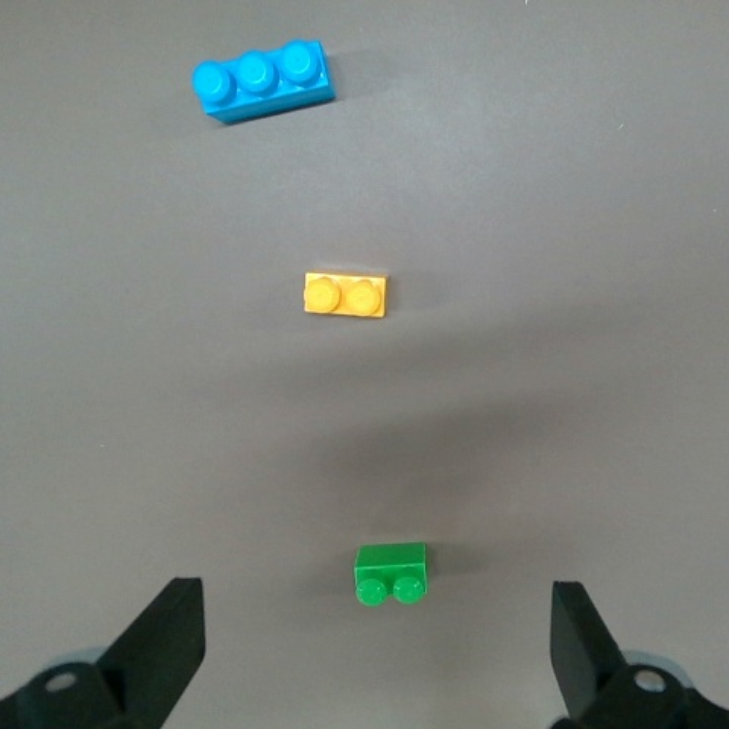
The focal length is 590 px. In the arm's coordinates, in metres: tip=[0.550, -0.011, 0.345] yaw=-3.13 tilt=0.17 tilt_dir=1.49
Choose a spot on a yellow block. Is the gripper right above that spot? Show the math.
Yellow block: pixel (348, 293)
Going straight down, the gripper lands at: (412, 337)
Gap right in the image ≈ -0.047 m
Gap up in the image ≈ 0.044 m
Image right, in the arm's axes = (cos(yaw), sin(yaw)) = (cos(-3.13), sin(-3.13)) = (-1.000, -0.012)
Image up, in the arm's axes = (-sin(yaw), cos(yaw)) = (0.012, -1.000)
Move = gap right * image right + gap up * image up = -0.047 * (-1.000, -0.012) + 0.044 * (0.012, -1.000) = (0.048, -0.043) m
Goal = tip + move = (0.550, -0.011) + (0.048, -0.043) = (0.598, -0.054) m
Distance to move = sqrt(0.048^2 + (-0.043)^2) = 0.064 m
Lined up (within 0.02 m)? 0.064 >= 0.02, so no
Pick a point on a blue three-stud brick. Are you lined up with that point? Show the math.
Blue three-stud brick: pixel (263, 79)
Going straight down, the gripper lands at: (412, 337)
Gap right in the image ≈ -0.099 m
Gap up in the image ≈ 0.196 m
Image right, in the arm's axes = (cos(yaw), sin(yaw)) = (cos(-3.13), sin(-3.13)) = (-1.000, -0.012)
Image up, in the arm's axes = (-sin(yaw), cos(yaw)) = (0.012, -1.000)
Move = gap right * image right + gap up * image up = -0.099 * (-1.000, -0.012) + 0.196 * (0.012, -1.000) = (0.101, -0.195) m
Goal = tip + move = (0.550, -0.011) + (0.101, -0.195) = (0.651, -0.206) m
Distance to move = sqrt(0.101^2 + (-0.195)^2) = 0.220 m
Lined up (within 0.02 m)? 0.220 >= 0.02, so no
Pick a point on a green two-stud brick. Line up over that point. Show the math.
Green two-stud brick: pixel (391, 574)
Going straight down, the gripper lands at: (412, 337)
Gap right in the image ≈ -0.022 m
Gap up in the image ≈ -0.202 m
Image right, in the arm's axes = (cos(yaw), sin(yaw)) = (cos(-3.13), sin(-3.13)) = (-1.000, -0.012)
Image up, in the arm's axes = (-sin(yaw), cos(yaw)) = (0.012, -1.000)
Move = gap right * image right + gap up * image up = -0.022 * (-1.000, -0.012) + (-0.202) * (0.012, -1.000) = (0.020, 0.202) m
Goal = tip + move = (0.550, -0.011) + (0.020, 0.202) = (0.570, 0.191) m
Distance to move = sqrt(0.020^2 + 0.202^2) = 0.203 m
Lined up to begin with (within 0.02 m)? 0.203 >= 0.02, so no
